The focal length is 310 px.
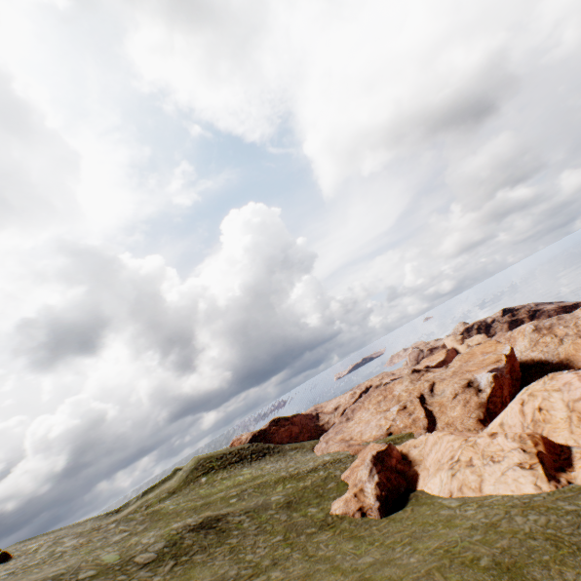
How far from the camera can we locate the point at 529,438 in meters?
21.1

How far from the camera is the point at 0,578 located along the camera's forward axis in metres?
24.3

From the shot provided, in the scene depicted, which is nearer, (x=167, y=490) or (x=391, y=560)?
(x=391, y=560)

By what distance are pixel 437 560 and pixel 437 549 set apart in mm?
1345

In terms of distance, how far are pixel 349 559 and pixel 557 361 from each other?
5907 centimetres

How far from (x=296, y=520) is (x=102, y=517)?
6487cm

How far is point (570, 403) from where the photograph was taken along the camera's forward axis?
24.4m

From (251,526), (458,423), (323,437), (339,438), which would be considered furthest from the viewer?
(323,437)

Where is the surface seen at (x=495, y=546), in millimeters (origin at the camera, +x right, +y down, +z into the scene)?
(8804, 11032, 13161)

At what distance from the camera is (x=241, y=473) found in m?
48.7

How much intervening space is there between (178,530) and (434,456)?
22.6 metres

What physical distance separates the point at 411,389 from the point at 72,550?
4899cm

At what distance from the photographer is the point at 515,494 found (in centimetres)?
1862

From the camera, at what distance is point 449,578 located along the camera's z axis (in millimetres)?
11636

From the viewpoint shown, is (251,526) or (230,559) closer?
(230,559)

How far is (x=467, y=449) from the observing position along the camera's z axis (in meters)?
24.9

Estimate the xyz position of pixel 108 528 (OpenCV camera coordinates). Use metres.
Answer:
(-19.00, 25.12, 32.71)

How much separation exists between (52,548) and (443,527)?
117ft

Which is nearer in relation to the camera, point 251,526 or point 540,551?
point 540,551

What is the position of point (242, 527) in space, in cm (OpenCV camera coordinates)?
(-375, 1868, 2429)

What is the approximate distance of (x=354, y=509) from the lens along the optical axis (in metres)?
23.7

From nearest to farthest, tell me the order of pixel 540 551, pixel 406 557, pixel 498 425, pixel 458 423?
pixel 540 551
pixel 406 557
pixel 498 425
pixel 458 423

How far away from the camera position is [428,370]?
70621mm
